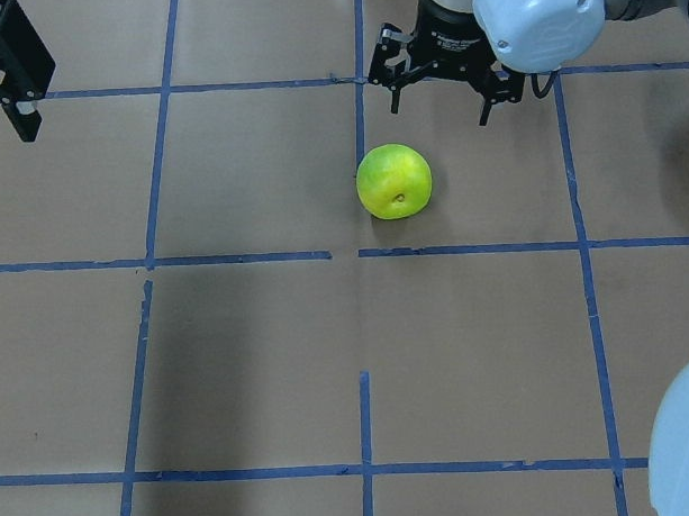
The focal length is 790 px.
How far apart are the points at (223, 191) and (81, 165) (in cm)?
18.2
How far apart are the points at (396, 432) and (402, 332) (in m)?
0.107
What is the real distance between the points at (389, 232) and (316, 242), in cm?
8.4
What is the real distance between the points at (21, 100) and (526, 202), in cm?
58.4
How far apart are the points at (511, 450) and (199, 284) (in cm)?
38.0
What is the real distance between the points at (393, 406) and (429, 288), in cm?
13.9
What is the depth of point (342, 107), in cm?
96.5
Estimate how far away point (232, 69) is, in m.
0.998
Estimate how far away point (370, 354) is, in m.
0.833
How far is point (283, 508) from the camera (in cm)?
77.3
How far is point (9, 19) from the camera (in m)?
0.436
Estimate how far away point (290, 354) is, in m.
0.838
